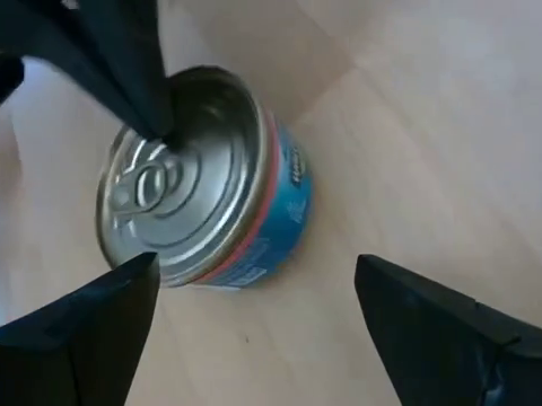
In this camera frame, the fingers aim at the can at (200,191) once they move up.
From the hand's current position, the can at (200,191) is to the left.
